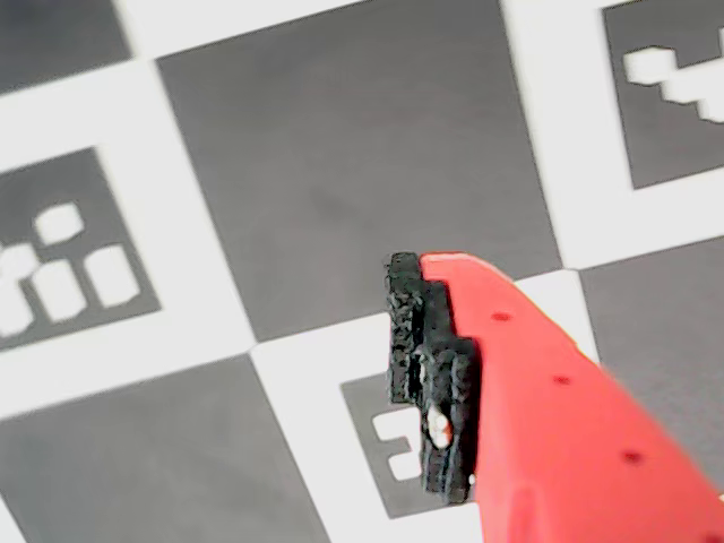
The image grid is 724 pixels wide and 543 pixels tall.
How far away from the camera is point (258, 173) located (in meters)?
0.163

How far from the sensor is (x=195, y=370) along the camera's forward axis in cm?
18.5

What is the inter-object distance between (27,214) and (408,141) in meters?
0.089

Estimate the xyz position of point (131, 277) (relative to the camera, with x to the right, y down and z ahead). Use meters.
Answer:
(-0.061, 0.002, 0.174)

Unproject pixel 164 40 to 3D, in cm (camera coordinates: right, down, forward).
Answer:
(-4.6, -4.7, 15.0)

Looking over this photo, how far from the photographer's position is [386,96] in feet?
0.514

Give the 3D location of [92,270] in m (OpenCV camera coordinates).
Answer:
(-0.070, 0.001, 0.173)

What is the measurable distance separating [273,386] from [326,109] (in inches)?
2.85

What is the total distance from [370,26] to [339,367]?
0.083 m

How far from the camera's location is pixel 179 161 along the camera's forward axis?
162 millimetres

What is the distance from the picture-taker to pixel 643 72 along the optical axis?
0.157m

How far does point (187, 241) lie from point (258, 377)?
0.040m

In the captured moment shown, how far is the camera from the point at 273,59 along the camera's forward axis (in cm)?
15.3

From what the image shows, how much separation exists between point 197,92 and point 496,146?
0.215 feet

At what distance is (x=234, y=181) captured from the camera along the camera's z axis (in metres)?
0.164

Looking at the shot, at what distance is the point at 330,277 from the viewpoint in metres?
0.176

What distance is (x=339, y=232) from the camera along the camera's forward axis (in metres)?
0.170

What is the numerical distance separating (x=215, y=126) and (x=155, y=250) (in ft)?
0.111
